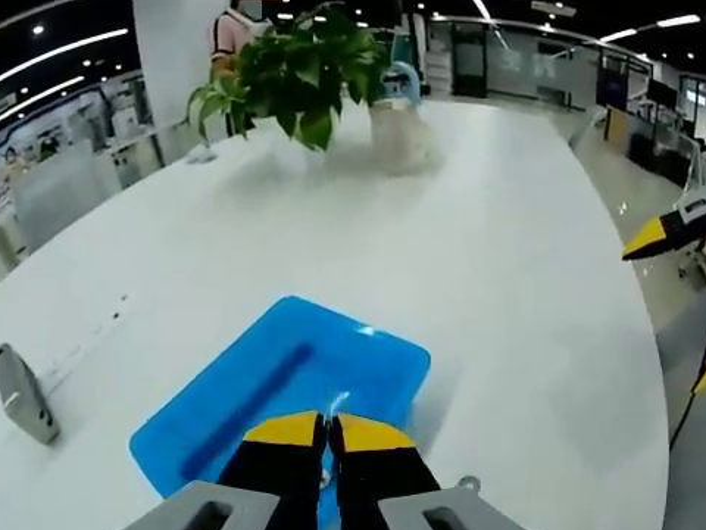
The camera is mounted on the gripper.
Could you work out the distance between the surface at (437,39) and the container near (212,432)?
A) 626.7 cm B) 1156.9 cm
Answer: A
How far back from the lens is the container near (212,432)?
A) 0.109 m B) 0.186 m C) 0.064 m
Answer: B
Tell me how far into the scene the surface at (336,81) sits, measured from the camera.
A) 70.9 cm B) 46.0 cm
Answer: B
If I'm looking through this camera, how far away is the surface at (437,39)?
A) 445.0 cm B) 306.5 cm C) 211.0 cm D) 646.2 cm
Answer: A
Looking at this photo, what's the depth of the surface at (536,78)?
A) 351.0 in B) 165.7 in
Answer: B
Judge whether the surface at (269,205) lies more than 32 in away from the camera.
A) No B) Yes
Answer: A
